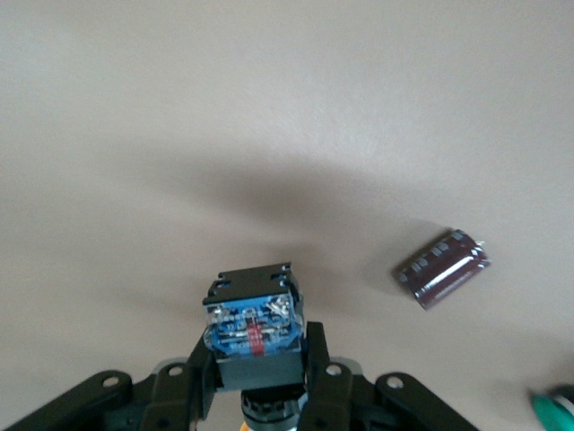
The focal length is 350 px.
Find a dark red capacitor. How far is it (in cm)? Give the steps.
Location: (443, 265)
Edge pixels: (410, 289), (476, 242)
Size in the image = √((476 − 410)² + (289 − 242)²) = 81 px
Real size ≈ 5.0 cm
Distance = focal length × real size ÷ size in the image = 350 × 5.0 ÷ 81 = 21.6 cm
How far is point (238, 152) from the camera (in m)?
0.24
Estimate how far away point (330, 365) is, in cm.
11.9
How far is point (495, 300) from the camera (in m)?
0.24
